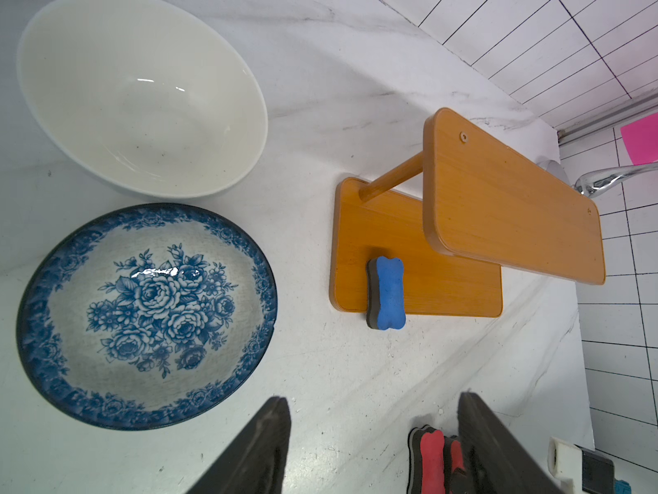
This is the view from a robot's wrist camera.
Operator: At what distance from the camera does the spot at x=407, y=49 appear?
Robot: 395 mm.
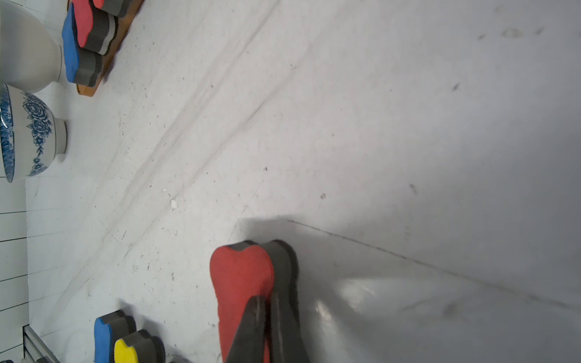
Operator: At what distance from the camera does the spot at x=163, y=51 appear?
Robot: 167 mm.
